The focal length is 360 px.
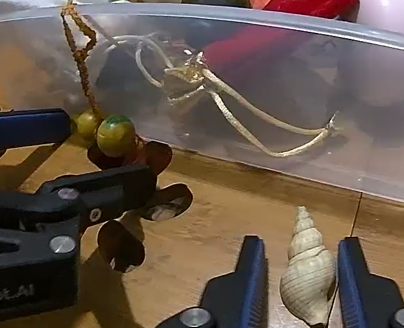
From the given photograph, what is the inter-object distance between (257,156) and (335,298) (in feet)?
0.21

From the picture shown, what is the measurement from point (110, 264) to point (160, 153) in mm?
59

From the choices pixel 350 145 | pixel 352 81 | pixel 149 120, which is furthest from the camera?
pixel 149 120

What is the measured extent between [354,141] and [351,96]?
20 millimetres

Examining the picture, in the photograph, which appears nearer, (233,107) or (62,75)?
(233,107)

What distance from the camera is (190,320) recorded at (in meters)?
0.08

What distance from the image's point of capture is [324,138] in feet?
0.40

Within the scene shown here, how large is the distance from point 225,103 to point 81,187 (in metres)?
0.06

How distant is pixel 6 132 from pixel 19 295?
0.11 metres

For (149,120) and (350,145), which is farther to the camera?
(149,120)

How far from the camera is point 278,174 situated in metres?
0.15

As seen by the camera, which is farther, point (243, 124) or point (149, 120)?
point (149, 120)

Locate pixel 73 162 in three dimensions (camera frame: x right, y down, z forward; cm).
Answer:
(-6.9, 0.0, 18.6)

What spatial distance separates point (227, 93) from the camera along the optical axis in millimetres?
127

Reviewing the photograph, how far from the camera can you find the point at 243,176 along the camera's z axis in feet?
0.51

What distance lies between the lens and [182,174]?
0.16 meters

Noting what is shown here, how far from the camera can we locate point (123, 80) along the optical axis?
0.15 meters

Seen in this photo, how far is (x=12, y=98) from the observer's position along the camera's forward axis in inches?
8.46

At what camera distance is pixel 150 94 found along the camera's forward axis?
148 millimetres

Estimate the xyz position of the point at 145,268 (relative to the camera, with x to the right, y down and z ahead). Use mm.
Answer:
(-23, 40, 136)

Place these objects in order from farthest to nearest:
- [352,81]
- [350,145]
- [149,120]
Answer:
[149,120], [350,145], [352,81]

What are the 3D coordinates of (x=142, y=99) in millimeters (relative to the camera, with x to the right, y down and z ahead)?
(-26, -27, 153)
